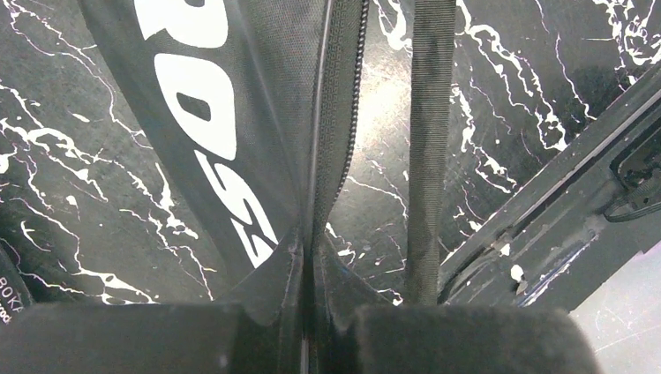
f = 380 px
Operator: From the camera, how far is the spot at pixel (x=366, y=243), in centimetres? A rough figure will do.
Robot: 33 centimetres
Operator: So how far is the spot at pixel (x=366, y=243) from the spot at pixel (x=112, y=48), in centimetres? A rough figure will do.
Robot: 24 centimetres
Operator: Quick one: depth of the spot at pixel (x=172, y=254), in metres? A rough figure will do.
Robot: 0.29 metres
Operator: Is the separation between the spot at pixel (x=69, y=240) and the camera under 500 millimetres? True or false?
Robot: true
